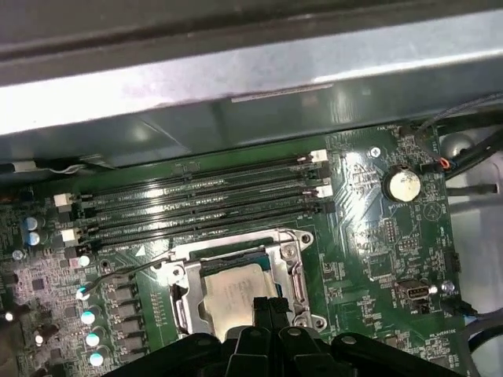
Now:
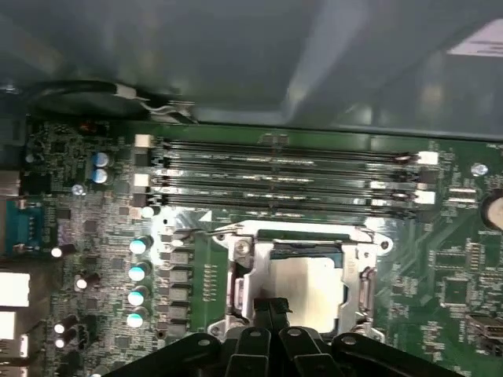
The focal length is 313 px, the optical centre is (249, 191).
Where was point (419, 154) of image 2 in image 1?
[311, 154]
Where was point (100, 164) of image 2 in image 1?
[31, 228]
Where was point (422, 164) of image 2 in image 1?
[318, 161]
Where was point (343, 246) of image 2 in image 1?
[267, 249]
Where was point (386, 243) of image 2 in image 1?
[307, 236]
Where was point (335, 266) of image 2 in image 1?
[264, 269]
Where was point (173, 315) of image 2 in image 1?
[130, 346]
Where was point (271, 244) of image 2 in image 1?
[198, 264]
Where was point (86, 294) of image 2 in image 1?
[49, 346]
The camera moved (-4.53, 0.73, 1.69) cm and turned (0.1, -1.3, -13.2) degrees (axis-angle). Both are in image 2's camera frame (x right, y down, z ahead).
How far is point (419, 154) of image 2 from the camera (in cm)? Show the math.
Same point in image 1: (311, 154)
Lens distortion: small
Corrected for the turn = (311, 154) rotated by (-0.1, 1.3, 13.2) degrees = (325, 170)
Shift in x = 325 - 419 = -94 px
Pixels from centre = 325 - 249 = 76 px
Depth = (focal length * move right - pixels from centre * move ahead) / shift = (313 * (-4.53) - 76 * 1.69) / (-94) = (-1417.89 - 128.44) / (-94) = -1546.33 / (-94) = 16.5 cm
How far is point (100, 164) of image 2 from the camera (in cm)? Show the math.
Same point in image 1: (31, 228)
Lens distortion: small
Corrected for the turn = (31, 228) rotated by (-0.1, 1.3, 13.2) degrees = (39, 179)
Shift in x = 39 - 100 = -61 px
Pixels from centre = 39 - 249 = -210 px
Depth = (focal length * move right - pixels from centre * move ahead) / shift = (313 * (-4.53) - (-210) * 1.69) / (-61) = (-1417.89 - (-354.9)) / (-61) = -1062.99 / (-61) = 17.4 cm
